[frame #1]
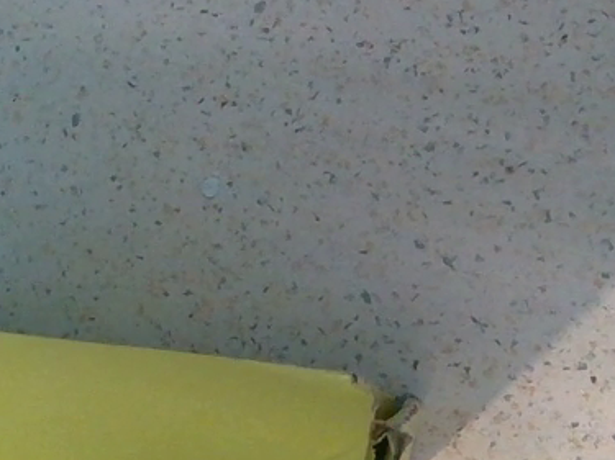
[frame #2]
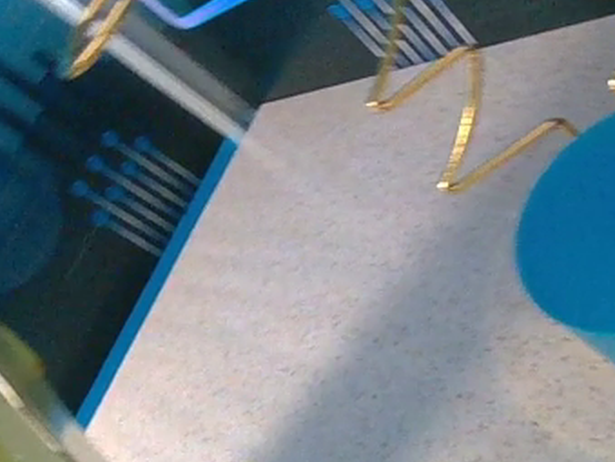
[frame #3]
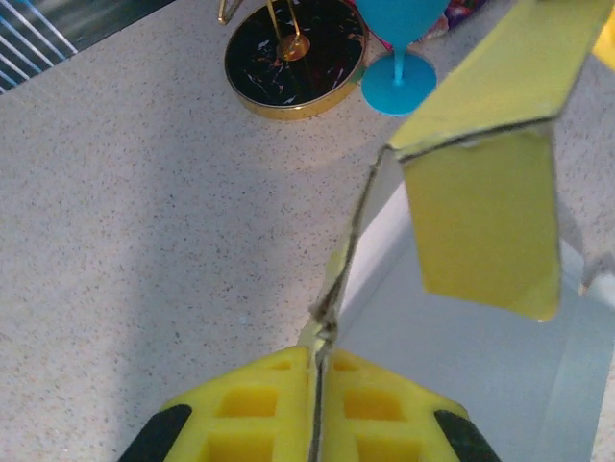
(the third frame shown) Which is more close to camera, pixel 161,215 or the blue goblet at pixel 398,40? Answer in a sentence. The blue goblet at pixel 398,40 is closer.
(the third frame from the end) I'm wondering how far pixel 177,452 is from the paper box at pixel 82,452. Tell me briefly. Roughly 0.013m in a straight line.
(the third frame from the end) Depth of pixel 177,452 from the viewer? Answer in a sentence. The depth is 0.086m.
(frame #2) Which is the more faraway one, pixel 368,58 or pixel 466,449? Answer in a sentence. It's pixel 368,58.
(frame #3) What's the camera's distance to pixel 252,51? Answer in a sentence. The camera is 0.404m from pixel 252,51.
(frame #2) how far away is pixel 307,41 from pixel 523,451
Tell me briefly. roughly 0.502m
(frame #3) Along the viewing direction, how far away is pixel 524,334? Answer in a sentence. The depth is 0.284m.
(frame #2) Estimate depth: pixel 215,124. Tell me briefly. 0.971m.
